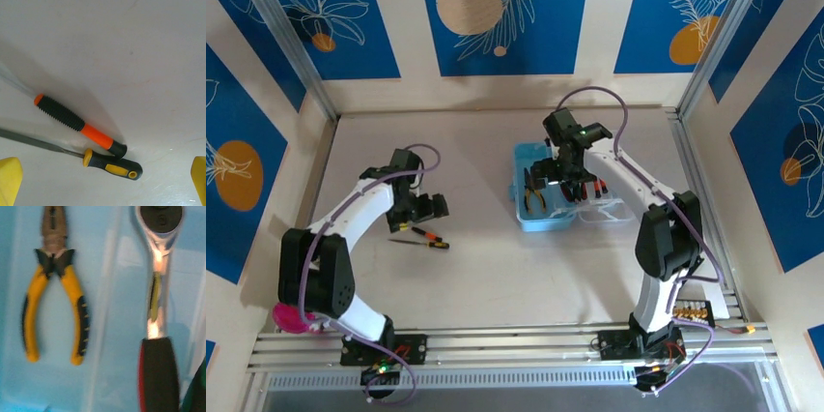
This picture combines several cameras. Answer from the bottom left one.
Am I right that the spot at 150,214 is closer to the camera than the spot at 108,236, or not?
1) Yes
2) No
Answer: 1
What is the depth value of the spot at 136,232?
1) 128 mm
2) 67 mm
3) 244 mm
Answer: 1
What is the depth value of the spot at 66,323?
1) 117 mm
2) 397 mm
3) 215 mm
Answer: 3
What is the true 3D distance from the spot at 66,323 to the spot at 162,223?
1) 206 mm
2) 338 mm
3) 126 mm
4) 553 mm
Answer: 3
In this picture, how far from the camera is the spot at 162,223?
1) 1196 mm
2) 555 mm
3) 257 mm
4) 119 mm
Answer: 4
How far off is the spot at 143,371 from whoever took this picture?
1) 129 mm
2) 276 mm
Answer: 1
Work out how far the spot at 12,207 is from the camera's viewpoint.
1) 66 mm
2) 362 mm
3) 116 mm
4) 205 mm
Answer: 4
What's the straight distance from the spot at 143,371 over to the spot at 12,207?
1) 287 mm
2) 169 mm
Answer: 2
